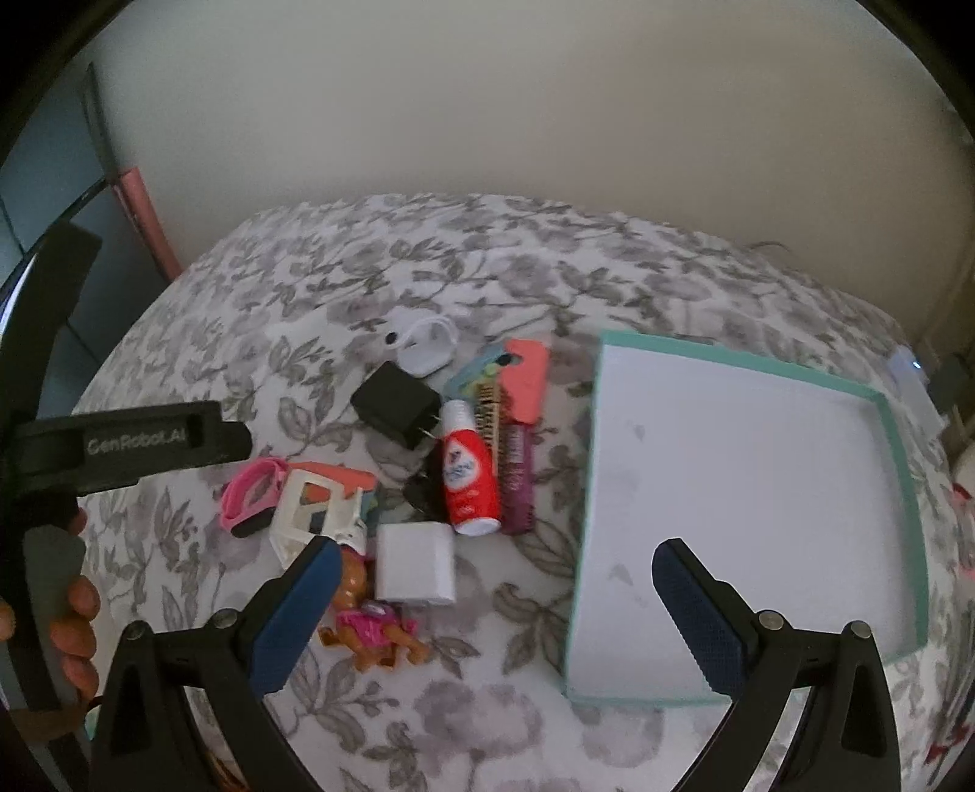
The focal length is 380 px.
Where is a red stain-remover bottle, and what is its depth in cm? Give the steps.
Position in the image: (468, 479)
Edge pixels: (443, 470), (492, 464)
Size in the image = √((492 - 443)² + (470 - 464)²) = 49 px
Actual size ≈ 2.5 cm
Depth = focal length × actual size / size in the image = 380 × 2.5 / 49 = 19.4 cm
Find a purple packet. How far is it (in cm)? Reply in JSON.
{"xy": [516, 482], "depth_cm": 21.9}
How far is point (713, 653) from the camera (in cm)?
6.4
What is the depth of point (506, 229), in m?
0.404
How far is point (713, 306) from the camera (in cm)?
30.3
